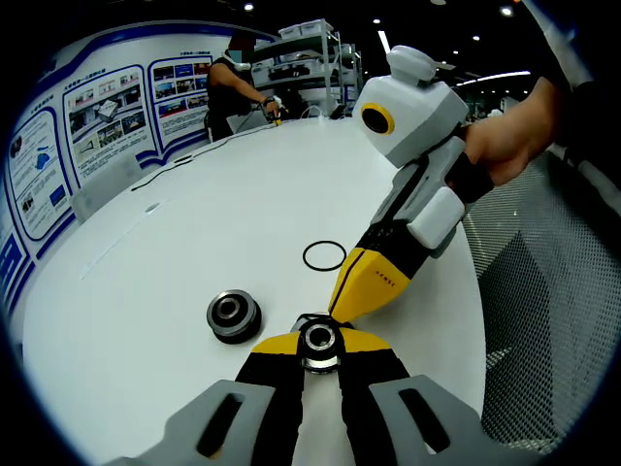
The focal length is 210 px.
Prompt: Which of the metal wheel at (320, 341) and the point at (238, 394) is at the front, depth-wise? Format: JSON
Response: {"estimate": "point at (238, 394)"}

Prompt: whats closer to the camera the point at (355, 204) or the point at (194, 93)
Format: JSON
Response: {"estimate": "point at (355, 204)"}

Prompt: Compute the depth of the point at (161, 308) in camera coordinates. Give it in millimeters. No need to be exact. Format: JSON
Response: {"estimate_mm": 160}

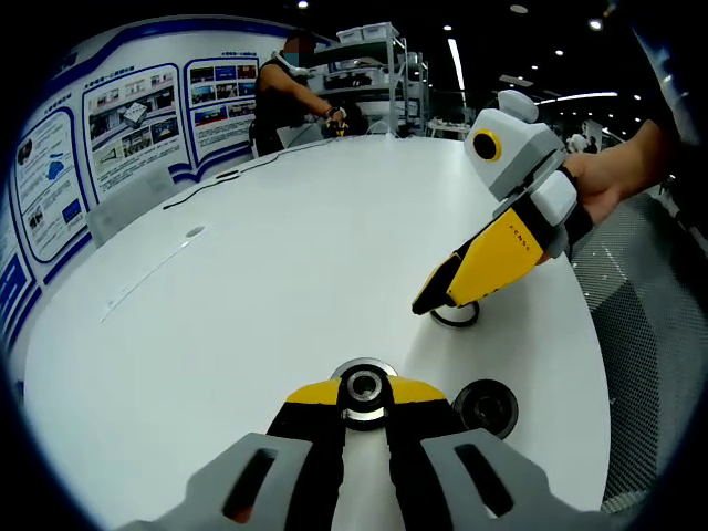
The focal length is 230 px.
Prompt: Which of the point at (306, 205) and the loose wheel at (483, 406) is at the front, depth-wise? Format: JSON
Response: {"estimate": "loose wheel at (483, 406)"}

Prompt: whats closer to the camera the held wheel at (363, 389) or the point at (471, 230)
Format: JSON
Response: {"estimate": "held wheel at (363, 389)"}

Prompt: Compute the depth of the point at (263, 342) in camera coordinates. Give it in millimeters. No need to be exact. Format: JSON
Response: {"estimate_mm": 170}

